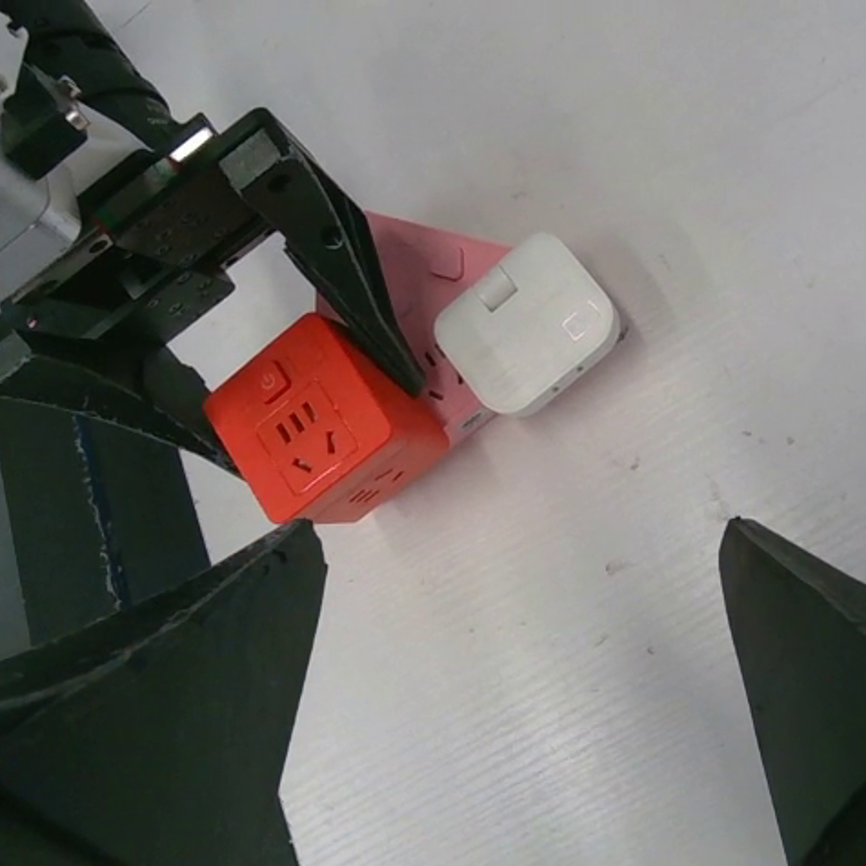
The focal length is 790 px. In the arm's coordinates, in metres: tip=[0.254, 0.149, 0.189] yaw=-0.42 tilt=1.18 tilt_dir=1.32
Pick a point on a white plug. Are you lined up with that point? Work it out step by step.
White plug: at (526, 332)
Where the gripper would land if lowered vertically: (691, 598)
Offset right in the picture ~ -0.050 m
Offset up in the picture ~ 0.100 m
Picture right, in the arm's axes = (cos(yaw), sin(yaw)) = (cos(-0.42), sin(-0.42)) = (0.913, -0.408)
Picture up, in the arm's axes = (-sin(yaw), cos(yaw)) = (0.408, 0.913)
Move = offset right * picture right + offset up * picture up = -0.050 * (0.913, -0.408) + 0.100 * (0.408, 0.913) = (-0.005, 0.112) m
Target = tip + move = (0.254, 0.149) + (-0.005, 0.112) = (0.249, 0.261) m
Distance to move = sqrt((-0.005)**2 + 0.112**2) = 0.112 m
Lined up (within 0.02 m)? 0.112 >= 0.02, so no
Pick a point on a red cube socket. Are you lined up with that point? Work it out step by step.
Red cube socket: at (328, 435)
Where the gripper would land if lowered vertically: (691, 598)
Offset right in the picture ~ -0.111 m
Offset up in the picture ~ 0.055 m
Picture right, in the arm's axes = (cos(yaw), sin(yaw)) = (cos(-0.42), sin(-0.42)) = (0.913, -0.408)
Picture up, in the arm's axes = (-sin(yaw), cos(yaw)) = (0.408, 0.913)
Move = offset right * picture right + offset up * picture up = -0.111 * (0.913, -0.408) + 0.055 * (0.408, 0.913) = (-0.079, 0.096) m
Target = tip + move = (0.254, 0.149) + (-0.079, 0.096) = (0.175, 0.245) m
Distance to move = sqrt((-0.079)**2 + 0.096**2) = 0.124 m
Lined up (within 0.02 m)? 0.124 >= 0.02, so no
